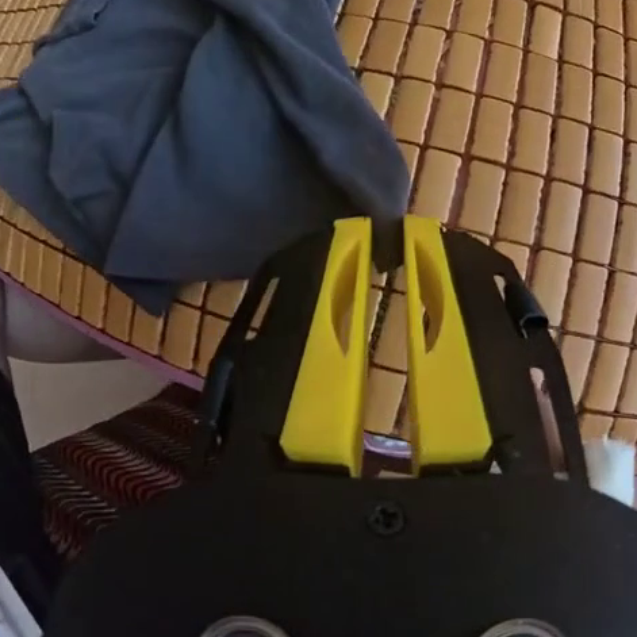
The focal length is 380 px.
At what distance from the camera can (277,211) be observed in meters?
0.188

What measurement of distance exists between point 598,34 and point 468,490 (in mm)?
252

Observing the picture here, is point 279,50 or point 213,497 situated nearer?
point 213,497

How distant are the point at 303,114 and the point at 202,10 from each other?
0.368 ft

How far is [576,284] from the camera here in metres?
0.161

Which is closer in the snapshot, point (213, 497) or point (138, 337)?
point (213, 497)

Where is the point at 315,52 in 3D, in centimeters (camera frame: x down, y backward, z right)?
(-13.5, -16.4, -0.6)

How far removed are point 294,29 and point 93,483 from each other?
0.448m

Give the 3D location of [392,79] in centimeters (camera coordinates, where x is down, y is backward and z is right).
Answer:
(-12.5, -17.0, 3.7)

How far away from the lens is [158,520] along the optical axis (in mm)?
55

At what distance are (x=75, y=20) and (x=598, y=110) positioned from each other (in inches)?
14.14

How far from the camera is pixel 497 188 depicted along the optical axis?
16.5cm

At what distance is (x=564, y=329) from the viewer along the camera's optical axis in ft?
0.543

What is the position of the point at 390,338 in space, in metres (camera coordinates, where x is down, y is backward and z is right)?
(0.011, -0.187, 0.035)

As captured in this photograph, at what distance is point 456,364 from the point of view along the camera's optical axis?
7.3cm

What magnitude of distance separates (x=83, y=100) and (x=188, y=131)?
95mm

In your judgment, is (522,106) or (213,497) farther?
(522,106)

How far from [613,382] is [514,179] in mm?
121

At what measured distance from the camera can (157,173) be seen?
0.190 metres

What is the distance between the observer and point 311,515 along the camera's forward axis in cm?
5.4

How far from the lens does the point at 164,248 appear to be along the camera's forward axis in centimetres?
19.9
